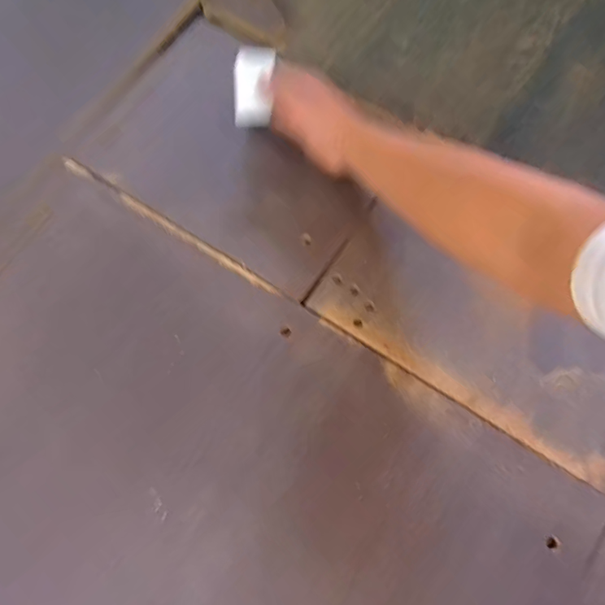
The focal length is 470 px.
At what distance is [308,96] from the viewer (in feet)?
1.63

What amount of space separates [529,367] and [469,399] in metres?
0.07

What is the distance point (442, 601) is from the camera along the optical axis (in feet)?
1.35

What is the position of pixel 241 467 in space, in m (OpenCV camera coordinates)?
(-0.059, 0.160, 0.457)

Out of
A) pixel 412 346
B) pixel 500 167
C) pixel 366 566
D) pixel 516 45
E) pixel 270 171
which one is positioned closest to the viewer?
pixel 500 167

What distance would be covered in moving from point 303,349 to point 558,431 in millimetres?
257

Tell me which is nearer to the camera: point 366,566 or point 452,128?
point 366,566

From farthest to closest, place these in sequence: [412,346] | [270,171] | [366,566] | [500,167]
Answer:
1. [270,171]
2. [412,346]
3. [366,566]
4. [500,167]

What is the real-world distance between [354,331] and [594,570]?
300 mm

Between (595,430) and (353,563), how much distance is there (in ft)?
0.85

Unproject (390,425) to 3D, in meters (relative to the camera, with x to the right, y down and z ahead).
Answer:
(0.086, 0.120, 0.461)

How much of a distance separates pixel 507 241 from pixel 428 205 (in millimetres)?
80

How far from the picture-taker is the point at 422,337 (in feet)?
1.58

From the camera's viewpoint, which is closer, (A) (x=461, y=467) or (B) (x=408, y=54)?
(A) (x=461, y=467)

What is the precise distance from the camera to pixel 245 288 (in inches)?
19.97

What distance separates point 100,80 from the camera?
0.69 meters

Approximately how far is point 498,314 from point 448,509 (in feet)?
0.64

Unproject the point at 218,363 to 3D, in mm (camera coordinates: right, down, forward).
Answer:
(-87, 63, 489)

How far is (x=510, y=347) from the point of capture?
474 millimetres

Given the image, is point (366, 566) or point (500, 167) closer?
point (500, 167)

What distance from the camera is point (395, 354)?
0.48 m

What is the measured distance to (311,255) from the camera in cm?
52.7

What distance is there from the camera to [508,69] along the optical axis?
0.60 metres
